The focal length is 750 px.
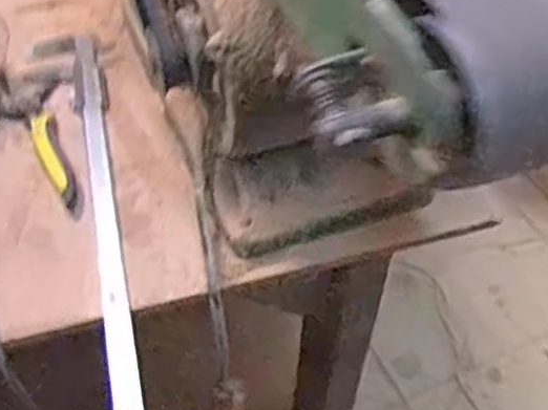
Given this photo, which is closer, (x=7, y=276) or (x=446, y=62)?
(x=446, y=62)

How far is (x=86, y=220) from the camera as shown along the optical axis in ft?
1.75

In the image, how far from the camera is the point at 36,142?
571 mm

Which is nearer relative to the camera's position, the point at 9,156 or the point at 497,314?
the point at 9,156

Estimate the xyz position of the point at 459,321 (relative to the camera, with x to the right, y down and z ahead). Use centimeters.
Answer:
(31.2, 19.9, 130.5)

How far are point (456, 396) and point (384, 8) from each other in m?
1.03

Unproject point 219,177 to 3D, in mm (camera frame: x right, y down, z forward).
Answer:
(-38, -19, 522)

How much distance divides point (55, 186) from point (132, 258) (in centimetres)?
8.7

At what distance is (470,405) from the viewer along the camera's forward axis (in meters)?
1.19

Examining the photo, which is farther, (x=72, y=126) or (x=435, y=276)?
(x=435, y=276)

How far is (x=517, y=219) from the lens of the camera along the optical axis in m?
1.41

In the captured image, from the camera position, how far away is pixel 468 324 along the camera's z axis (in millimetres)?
1300

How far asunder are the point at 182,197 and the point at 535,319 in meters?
0.93

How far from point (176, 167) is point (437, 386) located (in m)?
0.78

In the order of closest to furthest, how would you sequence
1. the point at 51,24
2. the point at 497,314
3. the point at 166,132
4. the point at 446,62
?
the point at 446,62
the point at 166,132
the point at 51,24
the point at 497,314

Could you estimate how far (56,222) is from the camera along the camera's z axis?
20.97 inches

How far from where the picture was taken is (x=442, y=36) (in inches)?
9.91

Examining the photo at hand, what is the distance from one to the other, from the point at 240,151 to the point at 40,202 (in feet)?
0.55

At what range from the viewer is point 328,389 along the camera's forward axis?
0.86 meters

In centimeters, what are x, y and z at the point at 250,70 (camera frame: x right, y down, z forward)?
(-1.4, -7.6, 42.5)

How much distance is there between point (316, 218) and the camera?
0.52 meters

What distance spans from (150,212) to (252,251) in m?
0.09

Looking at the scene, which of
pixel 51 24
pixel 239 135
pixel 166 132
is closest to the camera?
pixel 239 135
